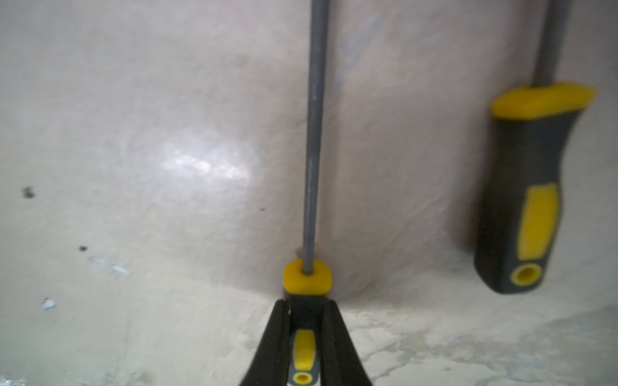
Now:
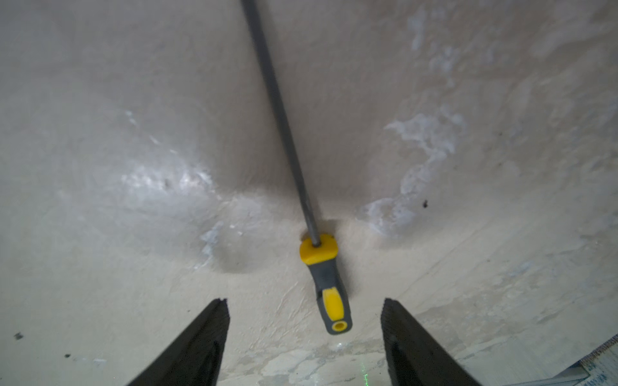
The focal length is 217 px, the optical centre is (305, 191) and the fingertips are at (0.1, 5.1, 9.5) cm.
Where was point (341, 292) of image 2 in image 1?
[559, 200]
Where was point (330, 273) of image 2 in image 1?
[554, 152]
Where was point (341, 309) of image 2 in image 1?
[544, 238]
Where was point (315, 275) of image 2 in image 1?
[528, 148]
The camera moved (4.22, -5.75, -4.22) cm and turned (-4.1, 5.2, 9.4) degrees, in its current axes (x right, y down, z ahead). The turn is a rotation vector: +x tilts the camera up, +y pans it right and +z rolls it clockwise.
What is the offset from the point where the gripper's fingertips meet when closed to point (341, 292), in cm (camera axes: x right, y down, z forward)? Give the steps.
Match in image 1: (559, 200)
Lens distortion: small
With the camera's turn undone = (559, 200) rotated by (4.1, -5.2, -9.4) degrees = (515, 148)
Shift in x = 515 - 341 = 174 px
Pixels from centre = 515 - 305 = 210 px
Depth = (focal length * move right - pixels from centre * move ahead) / shift = (217 * 4.22 - 210 * (-4.22)) / 174 = (915.74 - (-886.2)) / 174 = 1801.94 / 174 = 10.4 cm
Right of the camera ~ 1.7 cm
Down from the camera ~ 4.5 cm
From the fingertips = (right, down, depth) - fingertips = (1.7, 4.5, 10.4) - (0.1, 5.1, 9.5) = (1.6, -0.6, 0.9) cm
Between the fingers? maybe
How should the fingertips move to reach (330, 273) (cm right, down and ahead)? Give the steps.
Match in image 1: (554, 152)
Lens distortion: small
With the camera's turn undone = (554, 152) rotated by (4.1, -5.2, -9.4) degrees = (507, 104)
Shift in x = 507 - 330 = 177 px
Pixels from centre = 507 - 305 = 202 px
Depth = (focal length * move right - pixels from centre * move ahead) / shift = (217 * 4.22 - 202 * (-4.22)) / 177 = (915.74 - (-852.44)) / 177 = 1768.18 / 177 = 10.0 cm
Right of the camera ~ 1.1 cm
Down from the camera ~ 3.5 cm
From the fingertips = (right, down, depth) - fingertips = (1.1, 3.5, 10.0) - (0.1, 5.1, 9.5) = (1.0, -1.6, 0.5) cm
Between the fingers? maybe
